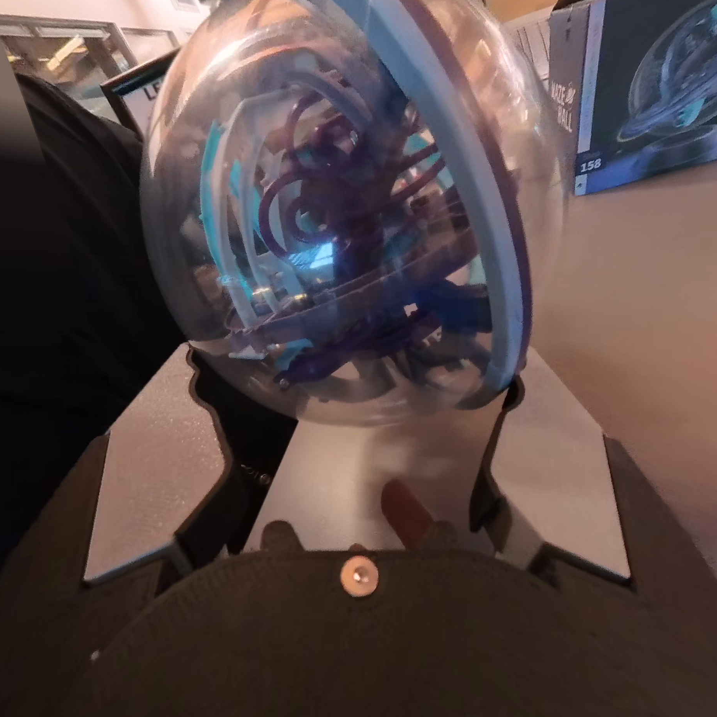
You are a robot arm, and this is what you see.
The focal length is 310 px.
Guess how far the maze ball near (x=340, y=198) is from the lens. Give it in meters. about 0.079 m
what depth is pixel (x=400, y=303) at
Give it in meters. about 0.084 m
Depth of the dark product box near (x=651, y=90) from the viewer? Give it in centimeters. about 30.0 cm
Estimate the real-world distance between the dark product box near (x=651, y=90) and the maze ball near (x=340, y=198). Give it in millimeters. about 419 mm
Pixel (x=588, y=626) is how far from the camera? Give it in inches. about 1.8 in
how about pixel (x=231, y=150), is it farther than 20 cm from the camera no
